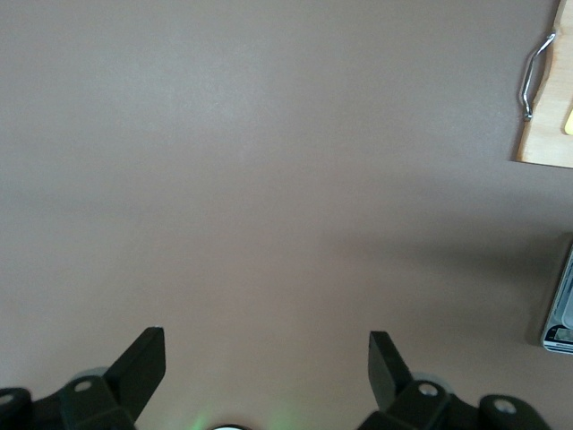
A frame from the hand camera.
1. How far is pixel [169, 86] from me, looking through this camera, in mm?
536 mm
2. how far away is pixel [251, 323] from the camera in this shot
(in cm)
62.4 cm
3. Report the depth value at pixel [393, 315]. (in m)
0.601 m
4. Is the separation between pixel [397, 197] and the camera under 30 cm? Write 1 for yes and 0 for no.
0
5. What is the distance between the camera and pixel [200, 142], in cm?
55.3 cm
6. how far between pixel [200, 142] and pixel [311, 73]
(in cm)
20.1 cm
